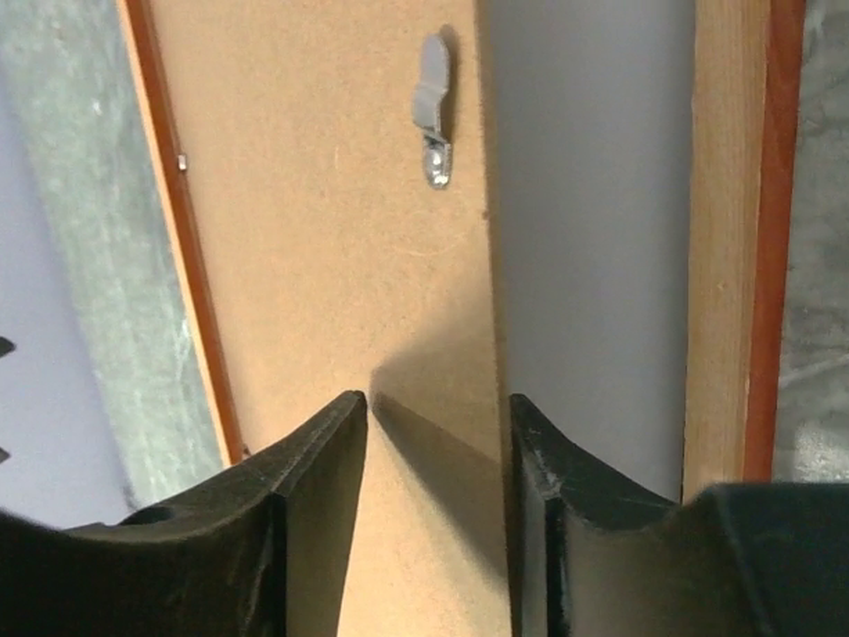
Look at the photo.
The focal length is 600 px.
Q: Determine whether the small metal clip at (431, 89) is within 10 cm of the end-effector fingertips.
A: Yes
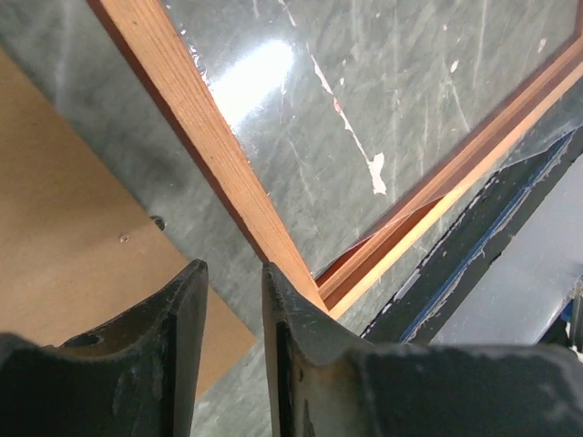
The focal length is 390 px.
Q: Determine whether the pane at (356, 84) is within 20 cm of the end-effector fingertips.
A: Yes
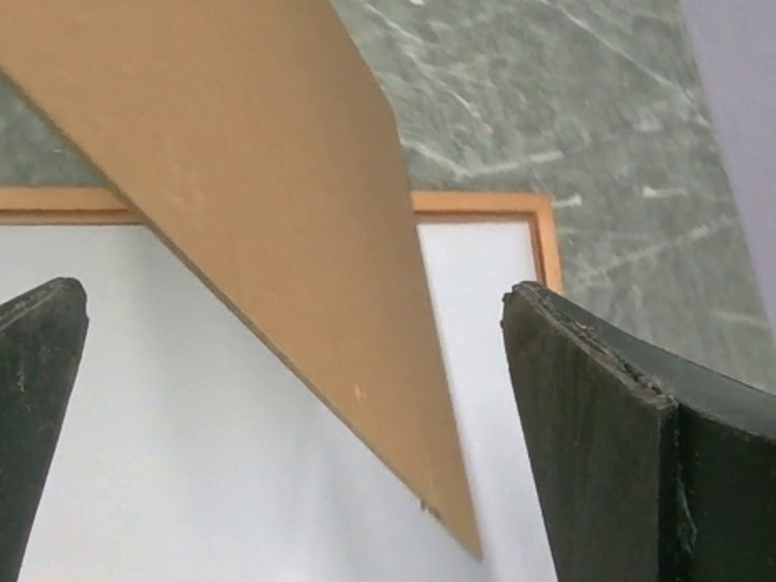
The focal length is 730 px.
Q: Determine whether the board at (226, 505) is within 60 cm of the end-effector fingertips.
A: Yes
